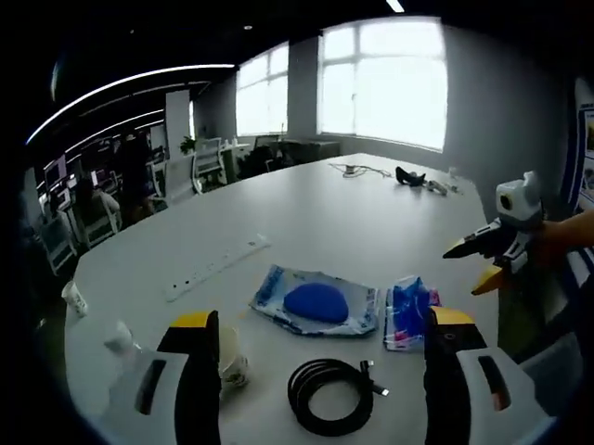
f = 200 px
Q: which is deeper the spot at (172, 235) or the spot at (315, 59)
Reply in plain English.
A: Measured from the camera, the farther of the spot at (172, 235) and the spot at (315, 59) is the spot at (315, 59).
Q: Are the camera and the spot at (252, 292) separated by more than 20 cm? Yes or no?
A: Yes.
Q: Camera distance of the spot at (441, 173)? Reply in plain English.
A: The camera's distance to the spot at (441, 173) comes out to 130 cm.
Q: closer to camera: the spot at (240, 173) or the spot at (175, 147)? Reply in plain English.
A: Of the spot at (240, 173) and the spot at (175, 147), the one in front from the camera's view is the spot at (240, 173).
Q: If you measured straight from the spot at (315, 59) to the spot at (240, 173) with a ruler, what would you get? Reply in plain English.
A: The spot at (240, 173) lies at a distance from the spot at (315, 59) of about 207 cm.
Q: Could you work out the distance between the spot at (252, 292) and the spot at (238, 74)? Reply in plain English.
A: The spot at (252, 292) and the spot at (238, 74) sit about 477 cm from each other.
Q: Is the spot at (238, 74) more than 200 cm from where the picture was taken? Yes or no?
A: Yes.
